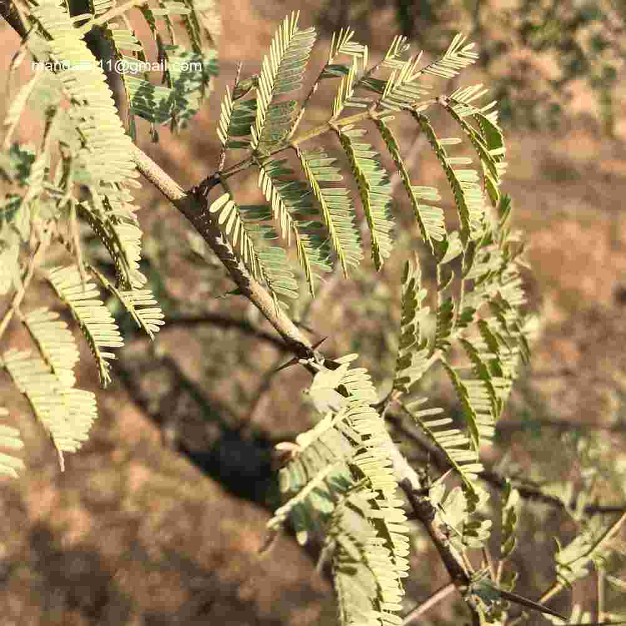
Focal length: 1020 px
Prompt: How far back from the lens is the spot at (x=343, y=224), in cm? Number only.
Response: 22.0

Prompt: Depth reading at the tree branch near (x=223, y=251), in cm? Number only.
Response: 21.8

Prompt: Give the depth of the green leaflet near (x=370, y=192) relative to the camera. Measure in cm. Number only.
Response: 21.8

Prompt: I need the actual distance from the green leaflet near (x=370, y=192) to the tree branch near (x=223, y=251), not the on-screen one. Measure in cm. Number only.
Response: 3.4

Prompt: From the camera, how far is the spot at (x=378, y=233), in cm? Number only.
Response: 22.0

Prompt: How far off is the spot at (x=240, y=246) from whoever took this picture, in cm? Number only.
Response: 22.0

Prompt: Camera distance of the spot at (x=295, y=230), in cm? Number only.
Response: 22.1

Prompt: Distance from the spot at (x=240, y=246) to the spot at (x=378, y=233), in cm? Number only.
Response: 3.0

